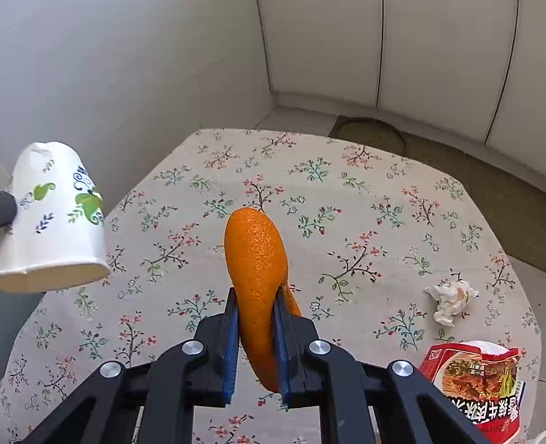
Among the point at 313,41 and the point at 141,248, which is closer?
the point at 141,248

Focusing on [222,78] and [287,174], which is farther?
[222,78]

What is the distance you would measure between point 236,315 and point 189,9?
0.67m

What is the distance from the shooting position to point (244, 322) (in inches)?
3.91

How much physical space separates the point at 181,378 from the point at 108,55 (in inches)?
20.94

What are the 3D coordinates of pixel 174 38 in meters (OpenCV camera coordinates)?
(-0.212, -0.415, 0.468)

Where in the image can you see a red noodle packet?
[479, 387]

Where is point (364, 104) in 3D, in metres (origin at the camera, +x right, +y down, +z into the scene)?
(0.310, -0.394, 0.806)

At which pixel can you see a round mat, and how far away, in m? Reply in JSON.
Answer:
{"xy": [370, 133], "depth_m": 0.829}

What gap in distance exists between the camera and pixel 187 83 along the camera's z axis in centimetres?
56.6

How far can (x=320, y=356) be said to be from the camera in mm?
72

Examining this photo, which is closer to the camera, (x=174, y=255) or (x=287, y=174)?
(x=174, y=255)

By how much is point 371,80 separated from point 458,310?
2.479 feet

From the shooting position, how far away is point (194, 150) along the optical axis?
41.0 centimetres

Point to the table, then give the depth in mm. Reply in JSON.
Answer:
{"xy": [370, 213], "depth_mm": 288}

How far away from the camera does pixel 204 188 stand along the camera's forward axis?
341 millimetres

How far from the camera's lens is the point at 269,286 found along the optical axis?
10.4cm

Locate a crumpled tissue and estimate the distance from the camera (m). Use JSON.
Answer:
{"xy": [451, 296], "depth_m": 0.199}

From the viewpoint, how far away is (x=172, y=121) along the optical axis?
0.57 metres

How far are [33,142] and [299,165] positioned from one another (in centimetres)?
42.2

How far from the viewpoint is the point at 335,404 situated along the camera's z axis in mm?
53

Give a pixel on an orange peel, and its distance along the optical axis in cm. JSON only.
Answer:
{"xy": [257, 265], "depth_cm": 10.7}
